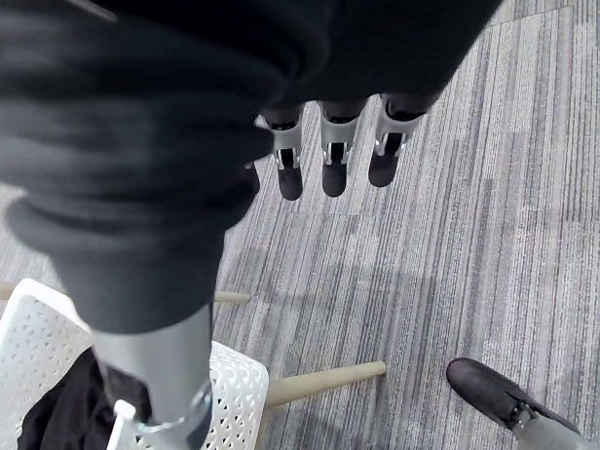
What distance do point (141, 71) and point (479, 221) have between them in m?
0.664

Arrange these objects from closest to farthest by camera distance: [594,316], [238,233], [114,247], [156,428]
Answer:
1. [114,247]
2. [156,428]
3. [594,316]
4. [238,233]

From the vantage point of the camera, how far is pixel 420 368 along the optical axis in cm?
55.4

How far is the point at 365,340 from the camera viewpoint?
600mm

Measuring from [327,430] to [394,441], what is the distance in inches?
4.81

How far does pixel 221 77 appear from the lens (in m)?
0.048

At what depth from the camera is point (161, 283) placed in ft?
0.181

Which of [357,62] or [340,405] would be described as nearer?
[357,62]

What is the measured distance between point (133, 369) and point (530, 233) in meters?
0.667

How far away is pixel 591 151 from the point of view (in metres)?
0.571

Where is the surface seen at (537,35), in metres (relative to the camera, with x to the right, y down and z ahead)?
(0.486, -0.388, 0.674)

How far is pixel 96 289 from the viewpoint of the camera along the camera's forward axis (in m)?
0.054

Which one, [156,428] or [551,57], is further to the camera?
[551,57]

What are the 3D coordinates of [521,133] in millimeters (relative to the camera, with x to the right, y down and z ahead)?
(424, -174, 627)

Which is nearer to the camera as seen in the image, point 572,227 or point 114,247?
point 114,247

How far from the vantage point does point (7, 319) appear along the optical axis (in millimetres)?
316

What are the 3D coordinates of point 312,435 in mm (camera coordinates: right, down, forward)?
(24, 414, 590)

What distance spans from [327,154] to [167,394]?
0.131 meters

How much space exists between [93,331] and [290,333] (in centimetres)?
63.4

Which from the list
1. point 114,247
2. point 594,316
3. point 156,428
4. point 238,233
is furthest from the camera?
point 238,233

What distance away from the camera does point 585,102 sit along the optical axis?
59.9cm

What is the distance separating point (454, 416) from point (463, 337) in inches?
5.11

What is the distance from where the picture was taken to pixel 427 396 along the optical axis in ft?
1.766
